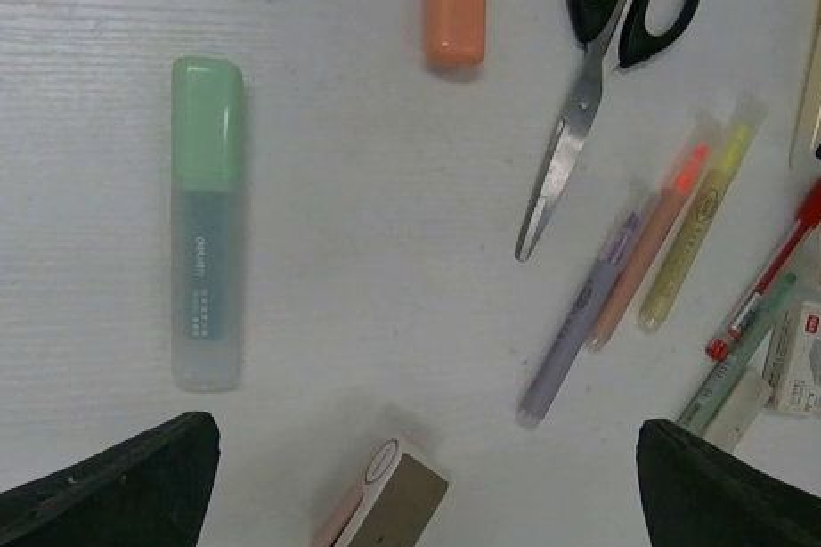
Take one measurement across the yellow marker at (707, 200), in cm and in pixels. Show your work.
True span ≈ 12.5 cm
Edge pixels: (646, 330), (756, 99)
Span in pixels = sqrt((756 - 646)^2 + (330 - 99)^2) = 256 px
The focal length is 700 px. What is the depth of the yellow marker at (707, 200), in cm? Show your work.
Depth = focal length * true span / span in pixels = 700 * 12.5 / 256 = 34.2 cm
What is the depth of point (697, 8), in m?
0.314
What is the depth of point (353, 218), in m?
0.277
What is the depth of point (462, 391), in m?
0.302
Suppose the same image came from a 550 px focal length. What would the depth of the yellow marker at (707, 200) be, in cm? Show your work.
Depth = focal length * true span / span in pixels = 550 * 12.5 / 256 = 26.9 cm
